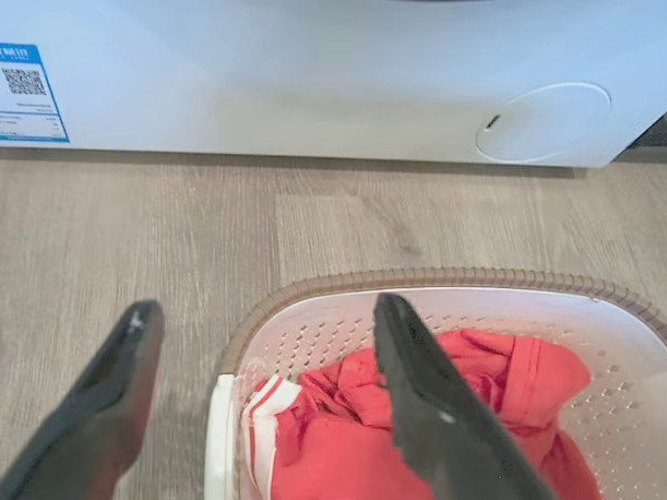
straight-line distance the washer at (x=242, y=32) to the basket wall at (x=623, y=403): 36 centimeters
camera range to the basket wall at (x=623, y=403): 37 centimeters
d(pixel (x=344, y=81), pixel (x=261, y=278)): 18 centimeters
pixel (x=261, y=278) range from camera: 47 centimeters
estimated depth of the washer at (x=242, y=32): 36 centimeters
